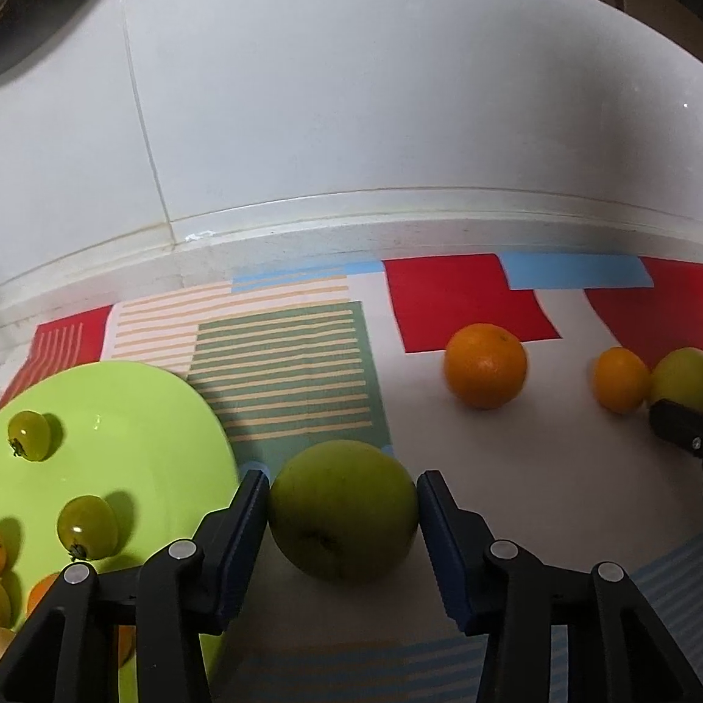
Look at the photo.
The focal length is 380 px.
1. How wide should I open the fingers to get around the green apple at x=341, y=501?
1.8 inches, roughly.
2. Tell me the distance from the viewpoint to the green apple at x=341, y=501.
Estimated at 3.9 inches.
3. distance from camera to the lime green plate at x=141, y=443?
6.3 inches.
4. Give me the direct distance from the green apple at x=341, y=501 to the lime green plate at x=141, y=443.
I'd say 4.5 inches.
